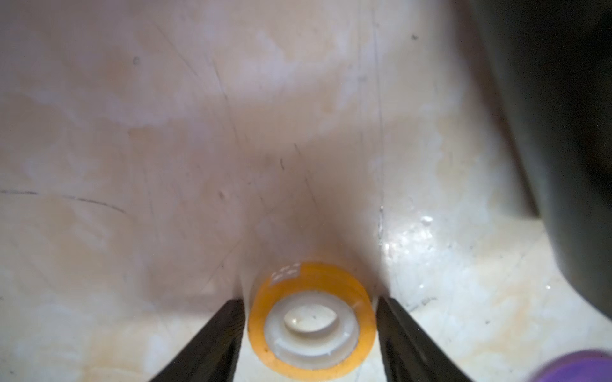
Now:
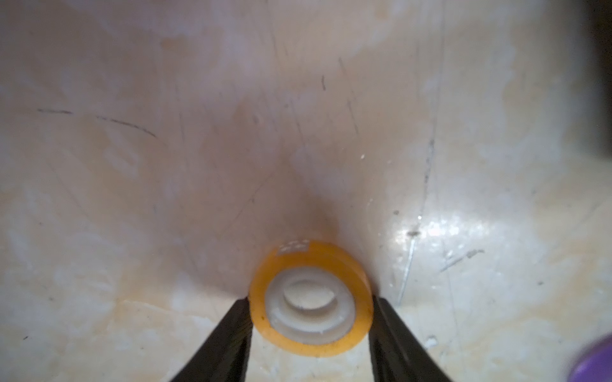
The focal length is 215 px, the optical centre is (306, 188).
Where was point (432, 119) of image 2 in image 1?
[380, 191]
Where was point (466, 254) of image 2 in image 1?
[421, 302]
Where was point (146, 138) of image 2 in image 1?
[115, 214]
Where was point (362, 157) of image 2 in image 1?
[322, 224]
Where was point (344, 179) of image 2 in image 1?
[307, 243]
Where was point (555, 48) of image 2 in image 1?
[472, 134]
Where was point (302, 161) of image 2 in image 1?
[267, 229]
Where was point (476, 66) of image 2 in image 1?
[411, 148]
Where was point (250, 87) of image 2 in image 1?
[215, 168]
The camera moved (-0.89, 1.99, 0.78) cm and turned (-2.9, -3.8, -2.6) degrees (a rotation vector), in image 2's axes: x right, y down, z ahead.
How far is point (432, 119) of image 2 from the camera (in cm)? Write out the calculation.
Match in image 1: (380, 191)
Lens distortion: small
Corrected for the turn = (380, 191) rotated by (2.9, 3.8, 2.6) degrees = (396, 184)
Disparity in y = 184 - 119 = 65 px
Pixels from centre = 184 - 188 = -4 px
Depth = (focal length * move down - pixels from centre * move ahead) / disparity = (215 * 1.99 - (-4) * 0.78) / 65 = (427.85 - (-3.12)) / 65 = 430.97 / 65 = 6.6 cm
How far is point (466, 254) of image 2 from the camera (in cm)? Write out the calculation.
Match in image 1: (421, 302)
Lens distortion: small, but non-square pixels can throw off triangulation
Depth by eye ≈ 8.6 cm
